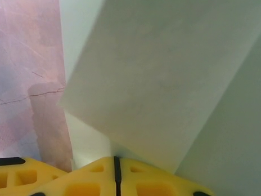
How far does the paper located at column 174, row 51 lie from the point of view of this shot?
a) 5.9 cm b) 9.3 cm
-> a
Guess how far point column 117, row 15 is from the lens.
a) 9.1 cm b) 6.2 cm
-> b
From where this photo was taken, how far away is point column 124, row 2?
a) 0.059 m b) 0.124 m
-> a
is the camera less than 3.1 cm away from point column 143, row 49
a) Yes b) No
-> b
